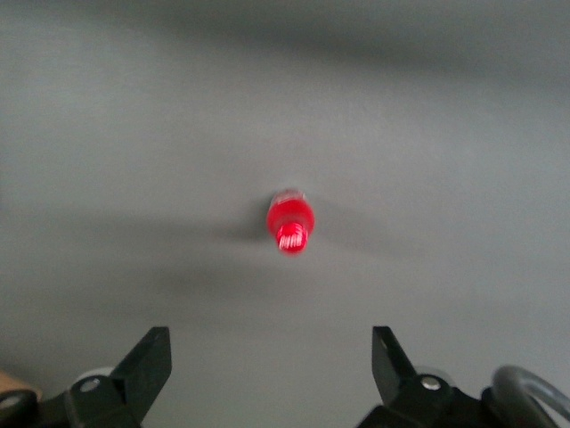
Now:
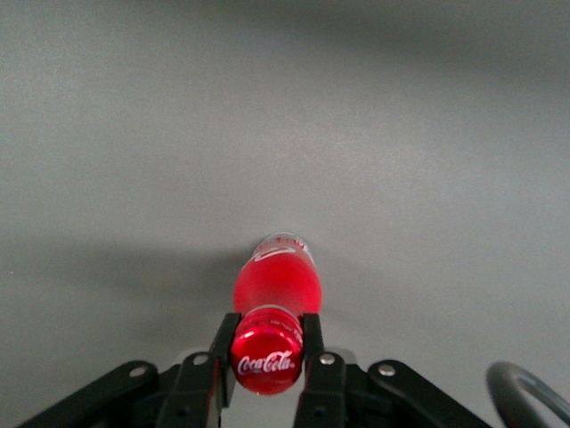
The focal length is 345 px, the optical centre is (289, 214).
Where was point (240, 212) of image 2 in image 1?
[258, 177]
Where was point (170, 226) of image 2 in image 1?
[213, 188]
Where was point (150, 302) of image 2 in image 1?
[204, 236]
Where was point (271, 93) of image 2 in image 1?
[274, 98]
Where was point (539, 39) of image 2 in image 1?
[455, 51]
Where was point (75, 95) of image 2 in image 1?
[148, 106]
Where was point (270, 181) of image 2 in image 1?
[276, 156]
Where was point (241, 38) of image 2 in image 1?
[252, 62]
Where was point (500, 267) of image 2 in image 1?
[430, 207]
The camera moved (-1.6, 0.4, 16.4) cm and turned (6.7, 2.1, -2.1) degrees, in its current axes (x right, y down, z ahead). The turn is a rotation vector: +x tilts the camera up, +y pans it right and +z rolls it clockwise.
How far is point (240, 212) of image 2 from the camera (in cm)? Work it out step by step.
Same point in image 1: (258, 177)
Lens distortion: small
Without the rotation = (258, 177) rotated by (-6.7, -2.1, 2.1) degrees = (246, 216)
Parallax in x = 246 - 240 = 6 px, too small to triangulate
Estimated depth: about 29.2 cm
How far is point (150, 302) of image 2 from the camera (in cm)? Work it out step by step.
Same point in image 1: (204, 236)
Lens distortion: small
Without the rotation = (204, 236) rotated by (-6.7, -2.1, 2.1) degrees = (188, 274)
Parallax in x = 188 - 150 = 38 px
Pixels from centre = 188 - 289 = -101 px
Depth = (focal length * move right - pixels from centre * move ahead) / parallax = (345 * (-1.6) - (-101) * 16.4) / 38 = (-552 - (-1656.4)) / 38 = 1104.4 / 38 = 29.1 cm
